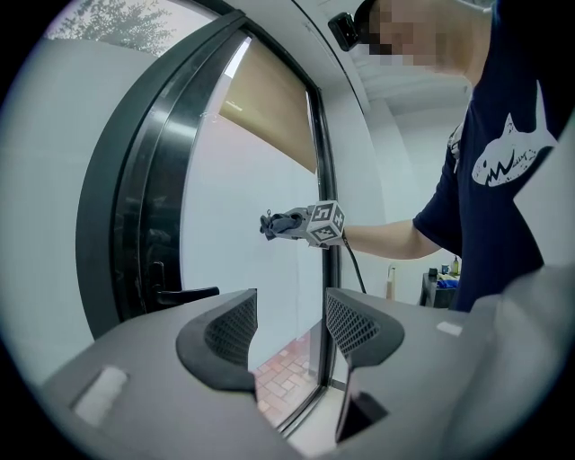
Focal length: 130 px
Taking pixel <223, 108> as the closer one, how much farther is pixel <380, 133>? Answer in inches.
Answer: Approximately 26.8 inches
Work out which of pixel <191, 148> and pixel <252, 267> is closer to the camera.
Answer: Pixel <191, 148>
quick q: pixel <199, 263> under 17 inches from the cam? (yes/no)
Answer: Yes
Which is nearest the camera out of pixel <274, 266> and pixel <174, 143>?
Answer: Pixel <174, 143>
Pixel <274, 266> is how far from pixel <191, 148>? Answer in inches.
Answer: Approximately 16.4 inches
